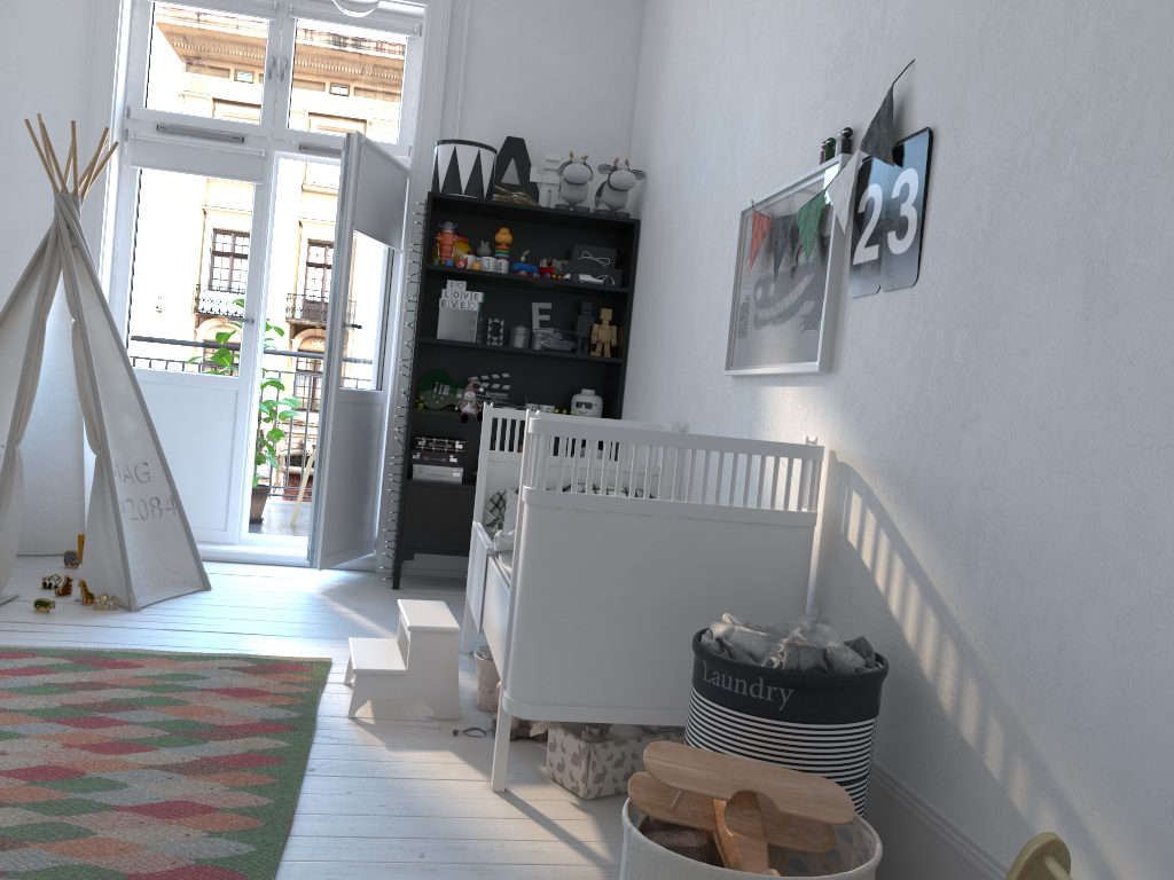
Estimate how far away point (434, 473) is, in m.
4.46
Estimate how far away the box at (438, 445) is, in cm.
448.5
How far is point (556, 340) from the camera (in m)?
4.46
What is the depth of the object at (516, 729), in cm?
258.9
